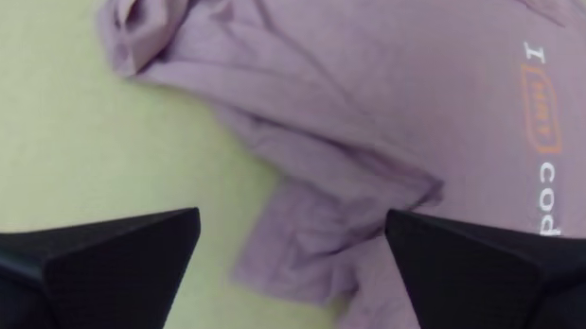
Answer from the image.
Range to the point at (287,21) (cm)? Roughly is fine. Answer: roughly 22cm
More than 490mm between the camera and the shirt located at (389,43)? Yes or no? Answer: no
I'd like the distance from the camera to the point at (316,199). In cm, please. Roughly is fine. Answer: roughly 20cm
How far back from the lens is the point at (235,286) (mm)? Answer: roughly 191mm
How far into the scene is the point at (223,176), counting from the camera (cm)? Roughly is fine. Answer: roughly 20cm
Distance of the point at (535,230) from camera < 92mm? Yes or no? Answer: no
